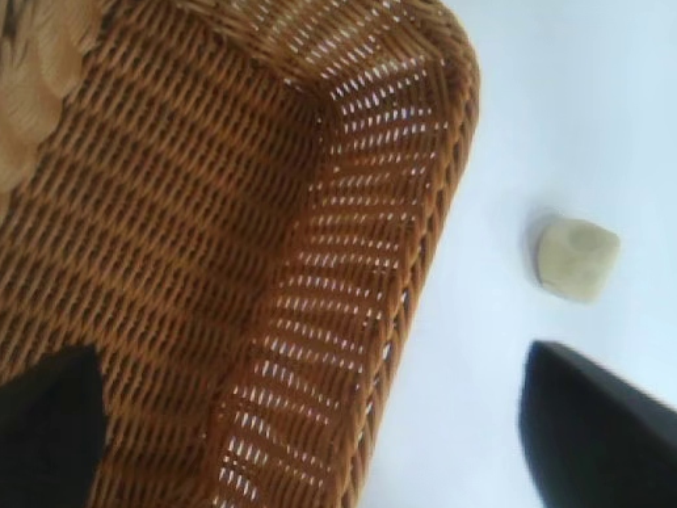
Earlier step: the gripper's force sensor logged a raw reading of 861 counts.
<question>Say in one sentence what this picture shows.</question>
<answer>The picture shows a brown wicker basket on a white surface with a small beige object beside it, seen from a gripper's camera.</answer>
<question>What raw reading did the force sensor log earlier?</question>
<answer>The force sensor logged a raw reading of 861 counts.</answer>
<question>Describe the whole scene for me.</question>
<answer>A brown wicker basket takes up the left side of the view, with a golden-brown, ridged item partly visible at its upper left. A small pale beige object sits on the white surface to the right of the basket. Two dark, blurry gripper fingers show near the lower left and right edges.</answer>
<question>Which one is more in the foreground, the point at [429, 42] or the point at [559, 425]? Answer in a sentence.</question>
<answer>Checking the point at [429, 42] against the point at [559, 425], the one with less depth is the point at [559, 425].</answer>
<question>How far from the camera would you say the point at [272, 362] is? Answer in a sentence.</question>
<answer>The camera's distance to the point at [272, 362] comes out to 31.4 centimetres.</answer>
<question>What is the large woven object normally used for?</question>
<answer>Holding or carrying things</answer>
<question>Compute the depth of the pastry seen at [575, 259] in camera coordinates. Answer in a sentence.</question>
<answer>The camera is separated from the pastry seen at [575, 259] by 48.7 centimetres.</answer>
